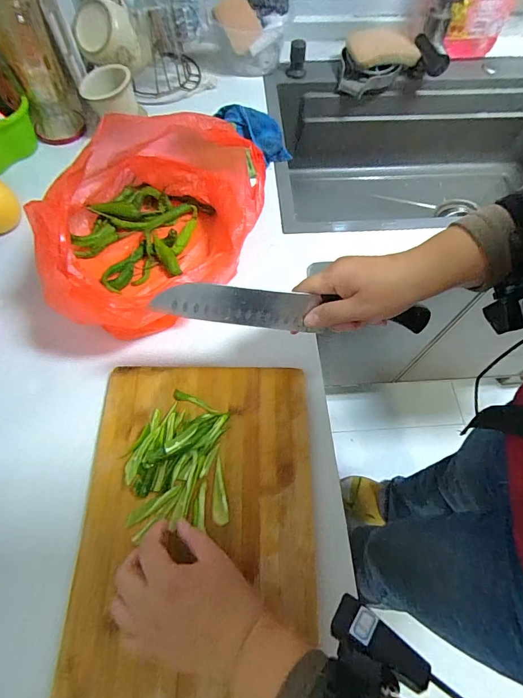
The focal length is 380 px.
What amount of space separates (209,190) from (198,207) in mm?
29

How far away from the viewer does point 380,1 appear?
73.7 cm

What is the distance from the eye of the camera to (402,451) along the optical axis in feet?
3.931

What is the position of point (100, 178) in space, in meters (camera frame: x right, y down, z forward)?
(-0.220, -0.233, 0.503)

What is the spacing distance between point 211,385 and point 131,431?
0.329ft

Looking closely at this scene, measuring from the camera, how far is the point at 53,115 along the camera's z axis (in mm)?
588

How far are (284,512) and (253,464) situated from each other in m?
0.056

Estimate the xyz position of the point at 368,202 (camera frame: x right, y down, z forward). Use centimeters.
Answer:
(25.1, -34.7, 88.6)

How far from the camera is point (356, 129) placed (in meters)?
0.813

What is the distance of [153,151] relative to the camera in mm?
570

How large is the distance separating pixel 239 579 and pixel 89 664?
149mm

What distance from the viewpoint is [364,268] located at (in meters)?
0.348

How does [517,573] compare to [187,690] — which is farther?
[517,573]

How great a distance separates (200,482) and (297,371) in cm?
16.7

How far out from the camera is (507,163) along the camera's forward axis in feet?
3.004

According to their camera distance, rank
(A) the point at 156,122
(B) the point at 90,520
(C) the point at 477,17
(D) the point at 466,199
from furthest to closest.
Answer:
1. (D) the point at 466,199
2. (C) the point at 477,17
3. (A) the point at 156,122
4. (B) the point at 90,520

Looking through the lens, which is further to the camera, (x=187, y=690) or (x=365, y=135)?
(x=365, y=135)

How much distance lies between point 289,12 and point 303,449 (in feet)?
2.606

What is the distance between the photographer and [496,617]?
43.0cm

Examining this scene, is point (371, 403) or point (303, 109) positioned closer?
point (303, 109)

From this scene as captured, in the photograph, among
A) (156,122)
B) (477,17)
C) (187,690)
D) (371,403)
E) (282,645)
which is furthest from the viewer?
(371,403)

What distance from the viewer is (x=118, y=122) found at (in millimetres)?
450

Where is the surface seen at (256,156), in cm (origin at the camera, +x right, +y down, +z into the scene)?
(-0.8, -26.2, 50.3)
